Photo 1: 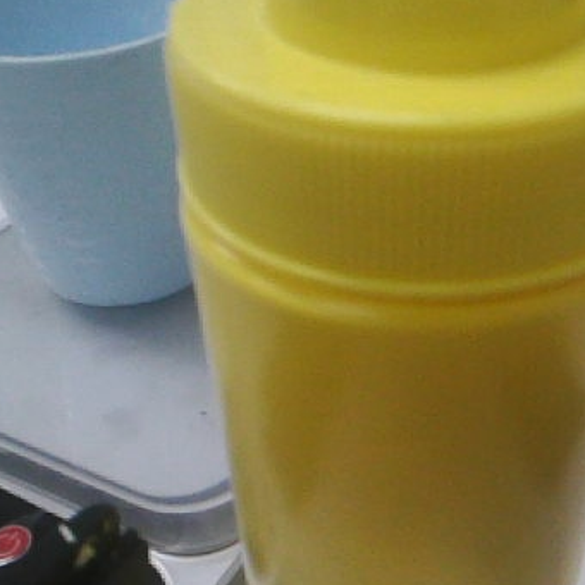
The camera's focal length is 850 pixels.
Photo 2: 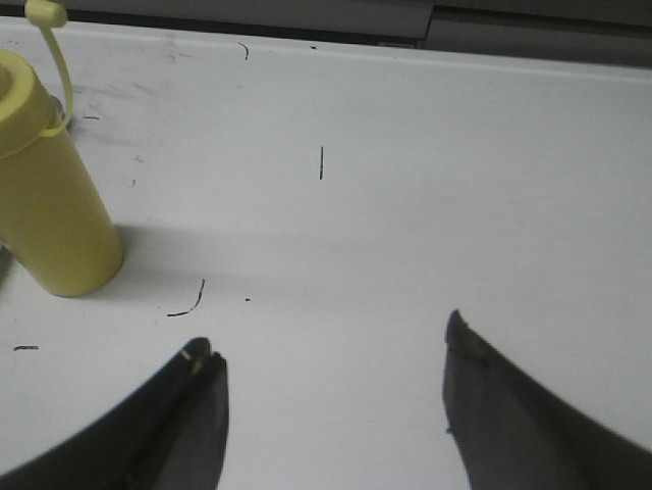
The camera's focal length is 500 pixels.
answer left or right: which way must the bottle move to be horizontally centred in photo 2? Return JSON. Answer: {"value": "right"}
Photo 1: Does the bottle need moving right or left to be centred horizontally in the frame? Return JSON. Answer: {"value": "left"}
